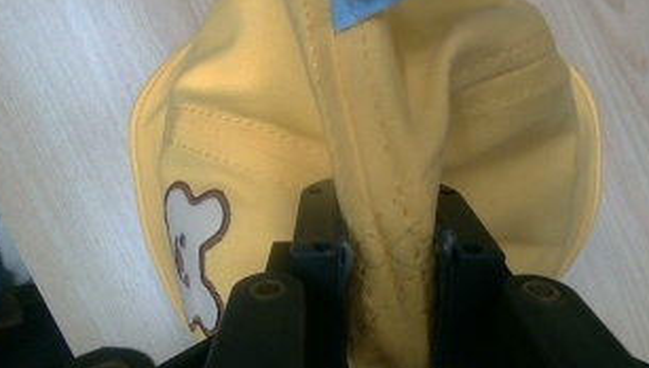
Depth to the surface at x=616, y=134, please.
a. 124 mm
b. 258 mm
Answer: b.
how far the surface at x=368, y=117 from the surface at x=497, y=168
a. 128 mm
b. 41 mm
c. 72 mm
d. 23 mm
Answer: c.
In terms of distance to the camera, which is greater: the surface at x=368, y=117 or the surface at x=146, y=22?
a. the surface at x=146, y=22
b. the surface at x=368, y=117
Answer: a.
Is the surface at x=497, y=168 less than 220 mm out from the lens?
a. Yes
b. No
Answer: a.
How far is the surface at x=290, y=123 from where the picture was taken?
a. 56 mm
b. 119 mm
Answer: b.
Measure the surface at x=434, y=153 to the surface at x=290, y=123, straight line.
a. 21 mm
b. 9 mm
c. 45 mm
d. 99 mm
Answer: c.
Does the camera see the surface at x=434, y=153 at a greater distance than the surface at x=41, y=208?
a. No
b. Yes
Answer: a.
Estimate the real-world distance between the surface at x=41, y=208 and the surface at x=616, y=134.
a. 319 mm
b. 616 mm
Answer: a.
